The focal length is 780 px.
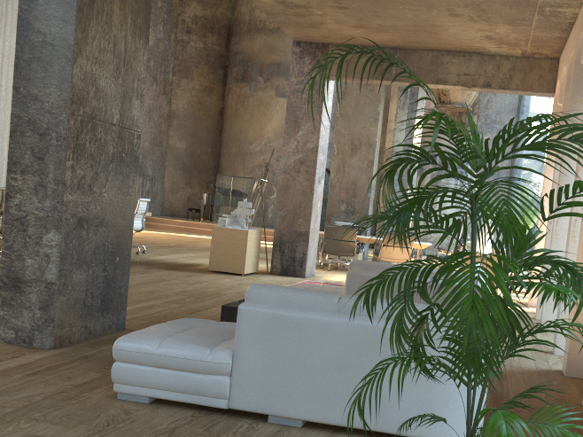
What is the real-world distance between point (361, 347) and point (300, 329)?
0.33 metres

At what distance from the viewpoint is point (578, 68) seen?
923 cm

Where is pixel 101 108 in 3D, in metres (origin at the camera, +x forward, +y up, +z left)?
(5.89, 0.80, 1.38)

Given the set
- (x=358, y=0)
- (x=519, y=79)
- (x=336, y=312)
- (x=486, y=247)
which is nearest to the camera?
(x=336, y=312)

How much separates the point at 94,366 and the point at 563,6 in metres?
7.04

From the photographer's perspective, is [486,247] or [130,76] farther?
[486,247]

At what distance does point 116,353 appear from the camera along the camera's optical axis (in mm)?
4320

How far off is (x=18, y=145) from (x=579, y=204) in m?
4.08

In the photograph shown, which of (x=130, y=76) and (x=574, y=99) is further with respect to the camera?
(x=574, y=99)

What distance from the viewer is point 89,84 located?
18.7ft

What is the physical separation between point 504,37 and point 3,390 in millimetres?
8890

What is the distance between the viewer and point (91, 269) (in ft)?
19.5

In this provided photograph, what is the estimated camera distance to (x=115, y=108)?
6096 millimetres

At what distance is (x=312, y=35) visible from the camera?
40.8 feet

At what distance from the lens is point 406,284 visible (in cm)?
282

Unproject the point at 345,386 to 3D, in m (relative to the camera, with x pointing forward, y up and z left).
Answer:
(4.02, -0.88, -0.28)

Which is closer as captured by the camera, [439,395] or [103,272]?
[439,395]

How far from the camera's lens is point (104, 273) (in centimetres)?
614

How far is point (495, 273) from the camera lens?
259cm

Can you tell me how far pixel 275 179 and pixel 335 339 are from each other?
2308cm

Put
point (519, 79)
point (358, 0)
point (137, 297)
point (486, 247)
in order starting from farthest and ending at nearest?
point (486, 247)
point (519, 79)
point (358, 0)
point (137, 297)

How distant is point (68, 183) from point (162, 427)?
2271 mm

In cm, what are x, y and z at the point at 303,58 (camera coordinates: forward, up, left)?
(1300, 261, -21)
